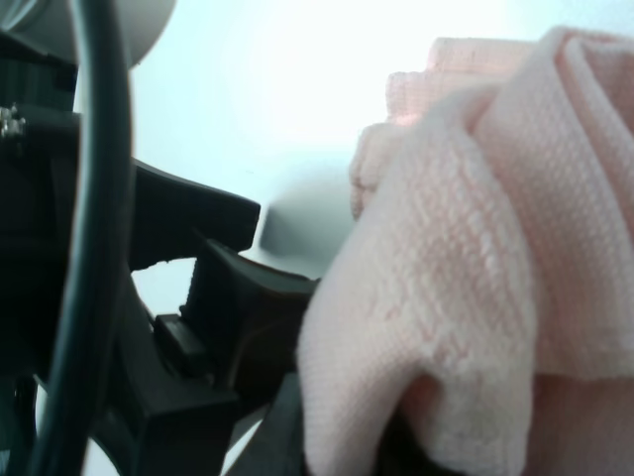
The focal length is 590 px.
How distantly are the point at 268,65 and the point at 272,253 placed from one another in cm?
8.4

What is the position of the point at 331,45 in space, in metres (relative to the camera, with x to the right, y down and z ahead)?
(0.006, -0.076, 0.232)

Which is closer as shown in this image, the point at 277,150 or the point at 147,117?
the point at 277,150

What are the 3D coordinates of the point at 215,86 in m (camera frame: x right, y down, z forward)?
(-0.052, -0.080, 0.309)

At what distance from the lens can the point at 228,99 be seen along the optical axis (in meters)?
0.30

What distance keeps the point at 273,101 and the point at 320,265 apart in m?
0.08

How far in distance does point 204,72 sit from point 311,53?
0.319 feet

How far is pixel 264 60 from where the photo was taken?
271 mm

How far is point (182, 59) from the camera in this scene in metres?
0.34

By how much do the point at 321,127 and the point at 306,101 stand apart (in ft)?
0.05

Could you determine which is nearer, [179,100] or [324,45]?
[324,45]

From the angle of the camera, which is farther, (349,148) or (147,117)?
(147,117)

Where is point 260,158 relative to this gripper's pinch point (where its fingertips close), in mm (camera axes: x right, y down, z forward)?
(-30, -69, 152)

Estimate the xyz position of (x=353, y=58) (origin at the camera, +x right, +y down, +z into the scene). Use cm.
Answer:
(1.4, -6.8, 22.1)

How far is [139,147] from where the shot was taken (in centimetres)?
39.9

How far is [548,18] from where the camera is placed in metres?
0.16

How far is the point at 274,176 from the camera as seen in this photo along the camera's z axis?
260mm

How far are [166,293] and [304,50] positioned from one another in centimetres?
17.6

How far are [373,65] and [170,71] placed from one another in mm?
185

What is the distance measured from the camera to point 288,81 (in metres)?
0.26

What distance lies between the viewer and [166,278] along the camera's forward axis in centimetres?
35.6

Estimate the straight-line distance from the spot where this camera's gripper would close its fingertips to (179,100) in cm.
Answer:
26.5

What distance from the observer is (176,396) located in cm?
10.9
